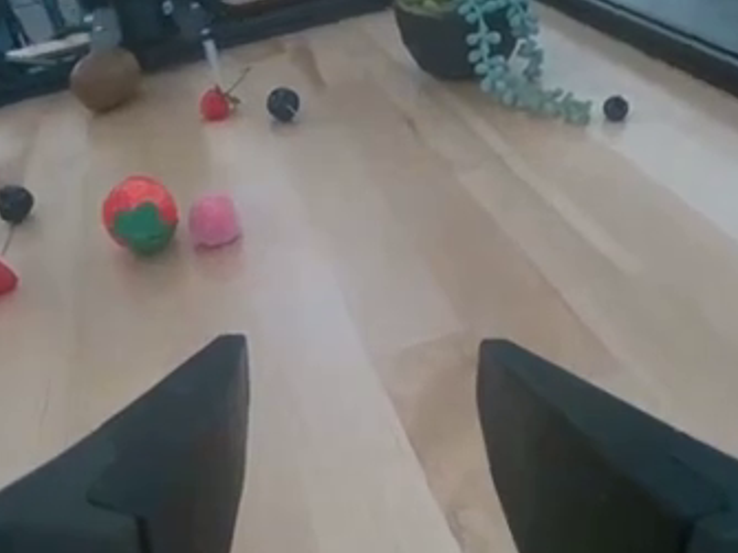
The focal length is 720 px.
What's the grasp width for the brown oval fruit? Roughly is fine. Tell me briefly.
6 cm, roughly.
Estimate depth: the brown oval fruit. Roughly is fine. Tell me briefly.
About 61 cm from the camera.
